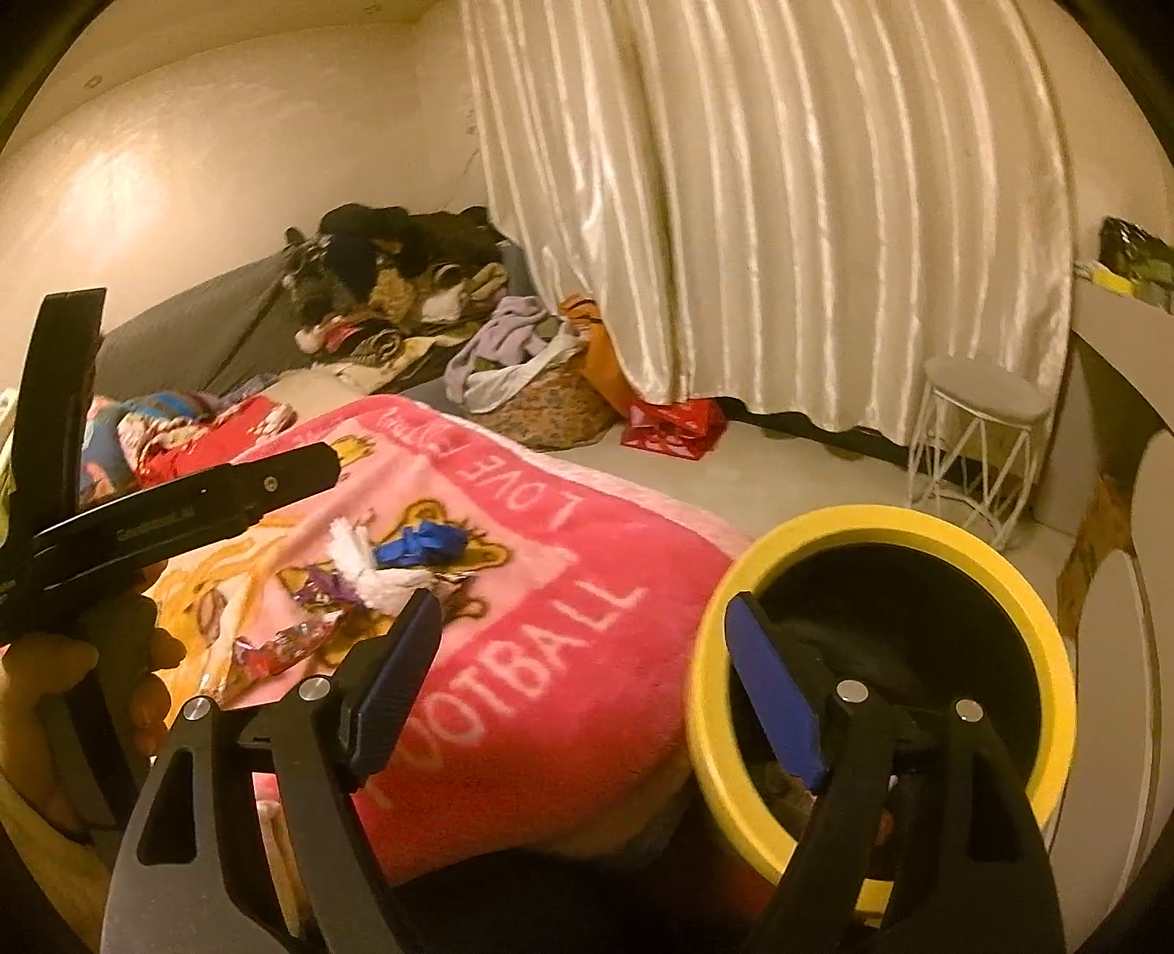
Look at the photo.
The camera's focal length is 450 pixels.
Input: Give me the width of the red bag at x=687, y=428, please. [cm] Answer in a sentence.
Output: The width of the red bag at x=687, y=428 is 17.8 cm.
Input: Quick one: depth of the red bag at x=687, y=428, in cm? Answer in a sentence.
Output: In camera coordinates, the red bag at x=687, y=428 has a depth of 149.1 cm.
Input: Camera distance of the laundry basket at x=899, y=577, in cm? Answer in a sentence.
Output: The estimated depth of the laundry basket at x=899, y=577 from the camera is 27.3 cm.
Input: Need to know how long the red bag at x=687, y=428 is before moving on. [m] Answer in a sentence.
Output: Judging from the image, the red bag at x=687, y=428 is about 0.361 m long.
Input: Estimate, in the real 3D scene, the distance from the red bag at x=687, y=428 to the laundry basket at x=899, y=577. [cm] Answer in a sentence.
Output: Measured point to point, the red bag at x=687, y=428 and the laundry basket at x=899, y=577 are 124.8 cm apart.
